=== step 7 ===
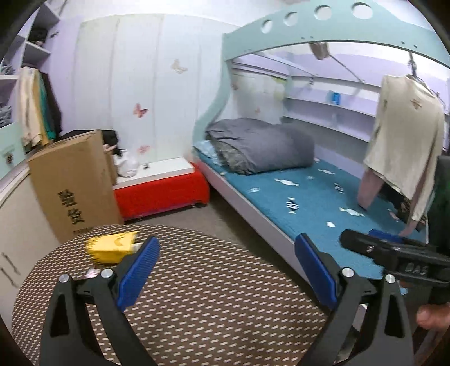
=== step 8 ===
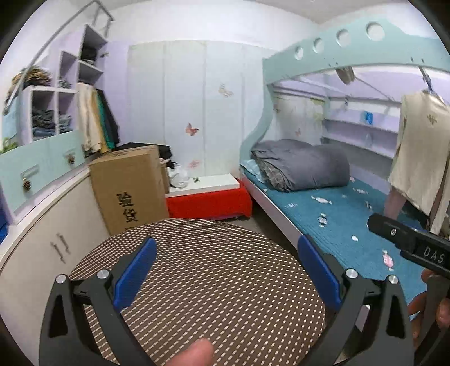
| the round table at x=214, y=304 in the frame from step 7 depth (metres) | 0.20 |
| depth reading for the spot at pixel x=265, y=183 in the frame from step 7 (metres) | 1.15 |
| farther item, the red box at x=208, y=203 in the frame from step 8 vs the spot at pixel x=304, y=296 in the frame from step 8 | red box at x=208, y=203 in the frame from step 8 |
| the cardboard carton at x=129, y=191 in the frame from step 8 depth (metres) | 0.98 |
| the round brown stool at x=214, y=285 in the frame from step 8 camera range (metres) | 0.31 |
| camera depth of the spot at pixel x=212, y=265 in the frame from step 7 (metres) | 0.26 |
